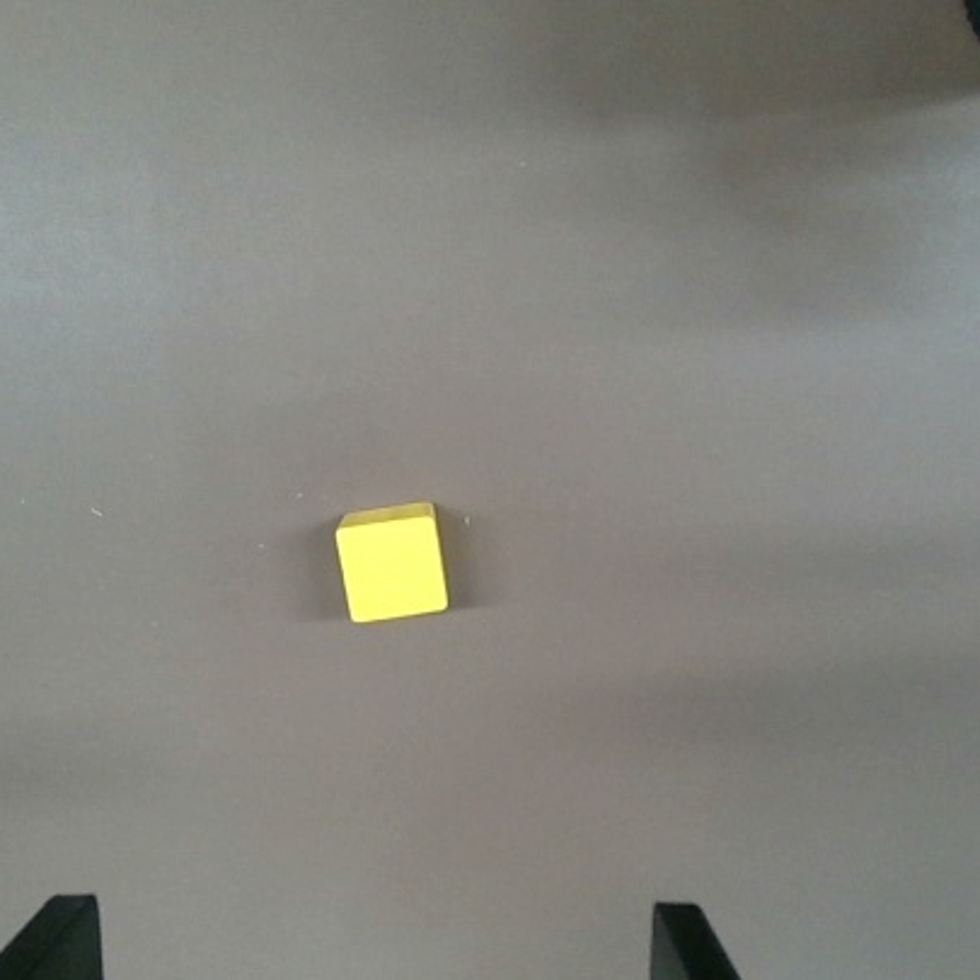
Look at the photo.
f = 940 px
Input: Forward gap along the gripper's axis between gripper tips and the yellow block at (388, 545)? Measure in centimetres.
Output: 30.8 centimetres
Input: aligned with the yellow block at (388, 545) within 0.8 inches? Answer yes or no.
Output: No
